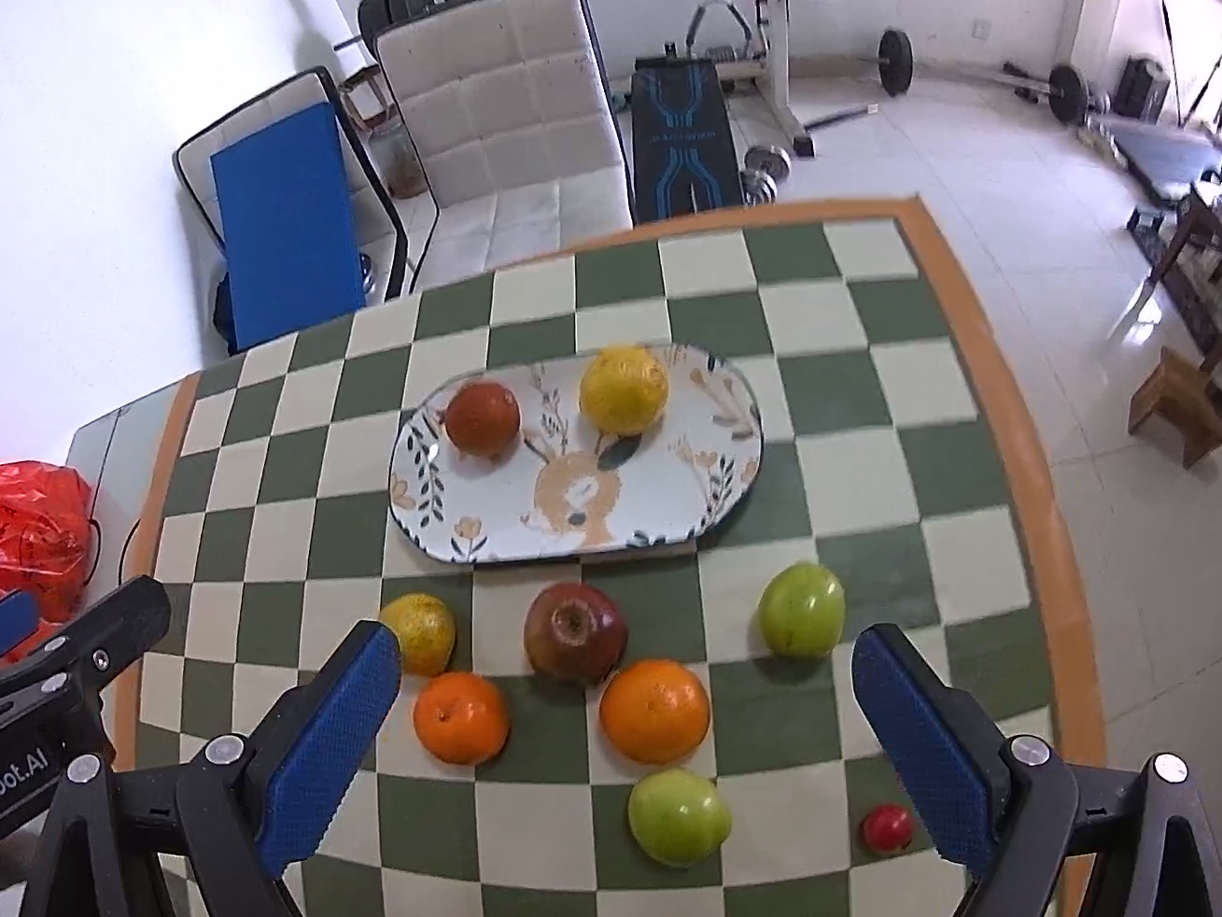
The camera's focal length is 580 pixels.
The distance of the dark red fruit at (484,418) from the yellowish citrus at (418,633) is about 154 millimeters.
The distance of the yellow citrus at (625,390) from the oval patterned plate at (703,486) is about 85 millimeters.
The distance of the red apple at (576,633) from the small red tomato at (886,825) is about 225 millimeters.
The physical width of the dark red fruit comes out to 58 millimeters.
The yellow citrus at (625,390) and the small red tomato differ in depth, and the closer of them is the small red tomato.
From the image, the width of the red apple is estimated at 61 millimeters.
